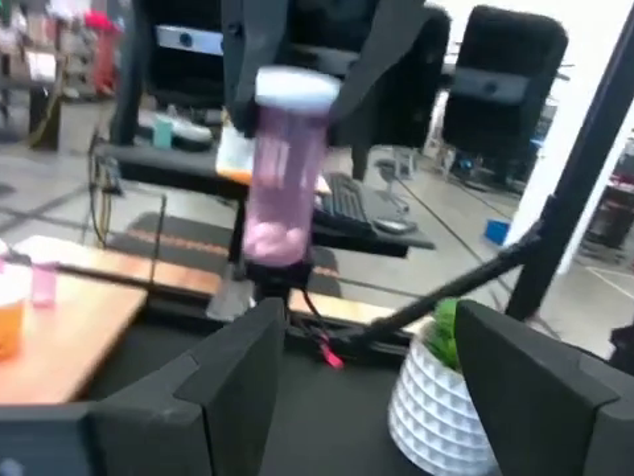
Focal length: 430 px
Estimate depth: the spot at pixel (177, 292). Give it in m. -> 0.641 m.
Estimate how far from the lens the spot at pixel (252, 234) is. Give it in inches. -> 5.8 in.
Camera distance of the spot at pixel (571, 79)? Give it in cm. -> 382.1 cm.
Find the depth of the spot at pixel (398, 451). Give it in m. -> 0.468 m.
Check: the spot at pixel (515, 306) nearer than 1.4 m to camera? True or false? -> True.
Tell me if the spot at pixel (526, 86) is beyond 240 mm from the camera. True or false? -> False.
